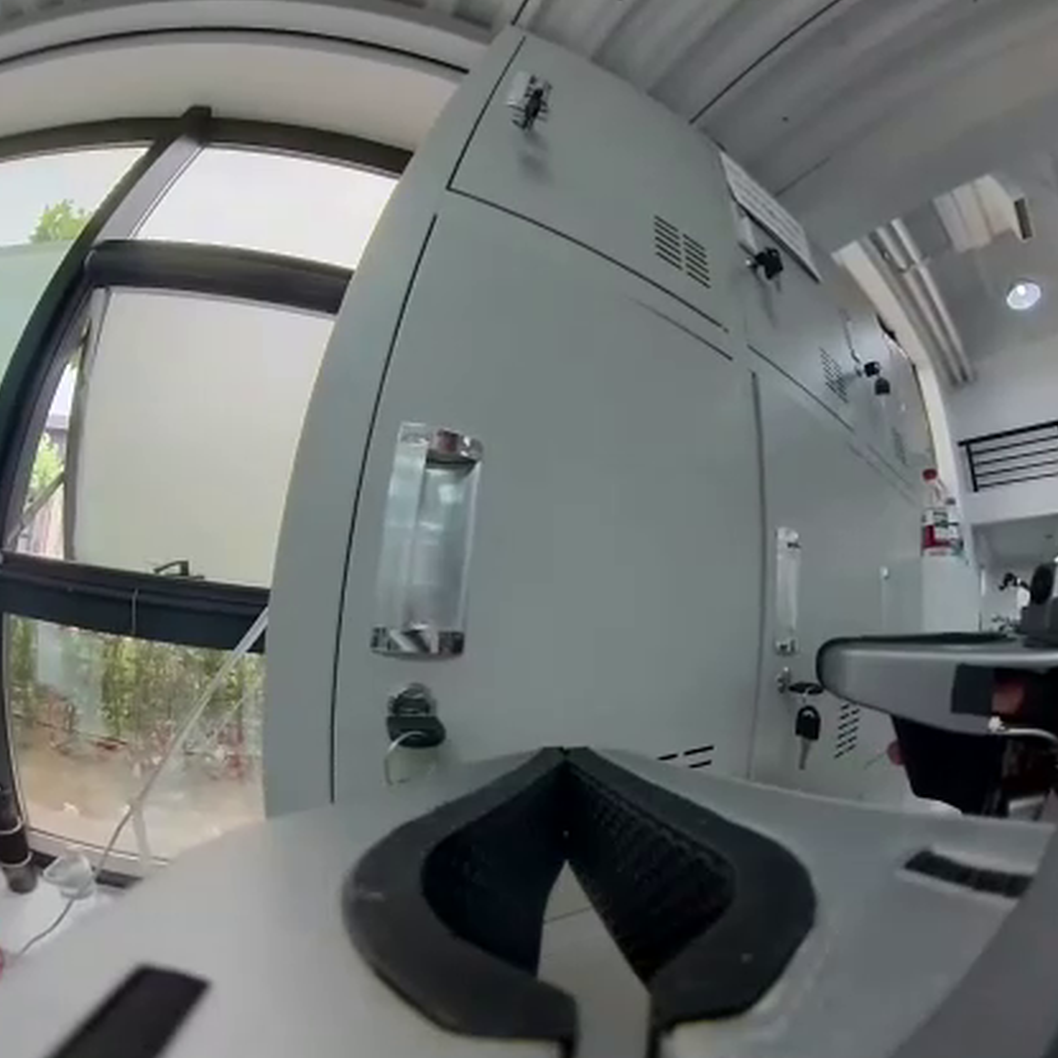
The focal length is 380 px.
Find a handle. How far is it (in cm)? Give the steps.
Pixel: (427, 539)
Opposite edges: (384, 536), (470, 546)
Apparent size = √((470 - 384)² + (546 - 536)²) = 87 px
Actual size ≈ 4.0 cm
Depth = focal length · actual size / apparent size = 380 · 4.0 / 87 = 17.5 cm
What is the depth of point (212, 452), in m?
0.72
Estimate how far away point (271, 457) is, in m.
0.79
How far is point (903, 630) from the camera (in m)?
0.49
